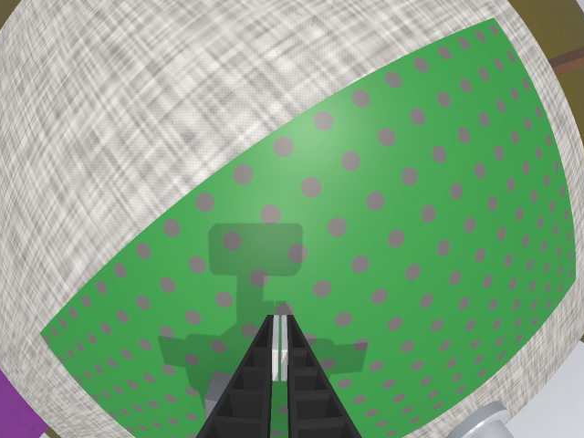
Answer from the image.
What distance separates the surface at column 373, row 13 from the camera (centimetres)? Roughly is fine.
about 12 centimetres
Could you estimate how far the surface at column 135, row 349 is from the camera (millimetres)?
about 145 millimetres
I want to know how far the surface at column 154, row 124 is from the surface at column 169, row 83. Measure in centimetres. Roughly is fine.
about 3 centimetres
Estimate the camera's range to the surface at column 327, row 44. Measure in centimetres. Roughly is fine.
about 12 centimetres
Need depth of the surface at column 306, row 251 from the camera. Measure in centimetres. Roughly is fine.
about 14 centimetres
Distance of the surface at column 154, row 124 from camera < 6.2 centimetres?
no
